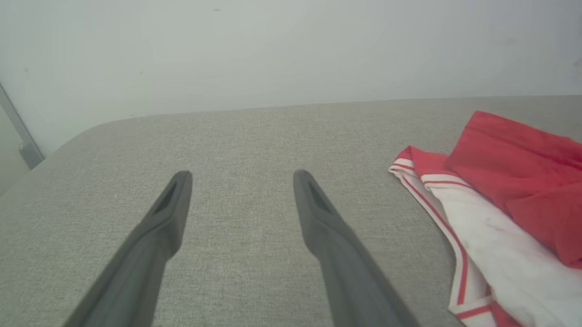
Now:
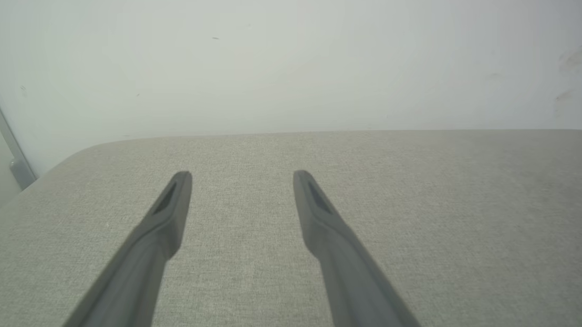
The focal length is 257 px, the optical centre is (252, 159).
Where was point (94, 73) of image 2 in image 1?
[96, 52]
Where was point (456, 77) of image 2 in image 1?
[469, 43]
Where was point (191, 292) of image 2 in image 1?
[200, 255]
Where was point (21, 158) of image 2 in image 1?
[28, 139]
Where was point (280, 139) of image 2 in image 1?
[286, 111]
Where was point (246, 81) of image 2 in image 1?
[250, 54]
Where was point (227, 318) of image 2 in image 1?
[236, 280]
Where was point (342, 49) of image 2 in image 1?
[349, 16]
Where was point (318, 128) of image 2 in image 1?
[325, 101]
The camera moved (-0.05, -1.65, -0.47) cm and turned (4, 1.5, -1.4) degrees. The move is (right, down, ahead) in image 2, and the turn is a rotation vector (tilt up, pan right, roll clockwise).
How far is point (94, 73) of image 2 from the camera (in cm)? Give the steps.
Same point in image 1: (96, 52)
Lens distortion: small
Without the rotation = (96, 52) rotated by (-4, -1.5, 1.4) degrees = (93, 67)
Disparity in y = 67 − 73 = -6 px, too small to triangulate
Depth by eye ≈ 62.6 cm
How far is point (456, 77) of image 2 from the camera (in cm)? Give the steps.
Same point in image 1: (469, 43)
Lens distortion: too large to triangulate
Depth by eye ≈ 59.3 cm
